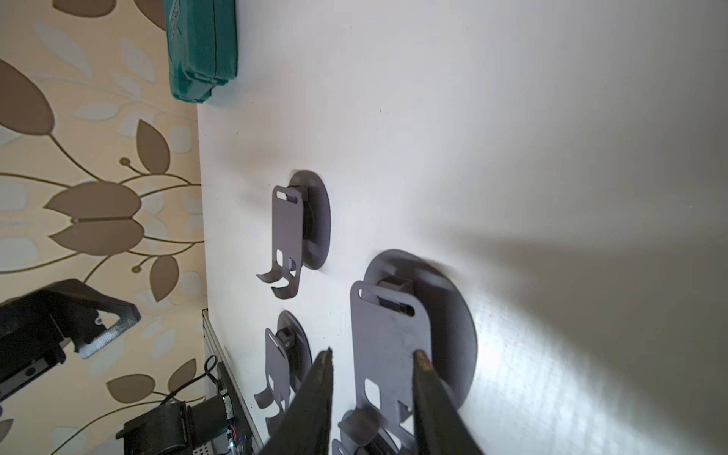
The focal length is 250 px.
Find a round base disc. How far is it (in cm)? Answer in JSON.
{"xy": [304, 177], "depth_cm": 22.1}
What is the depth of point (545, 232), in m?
0.096
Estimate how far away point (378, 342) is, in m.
0.146
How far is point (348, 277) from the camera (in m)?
0.187
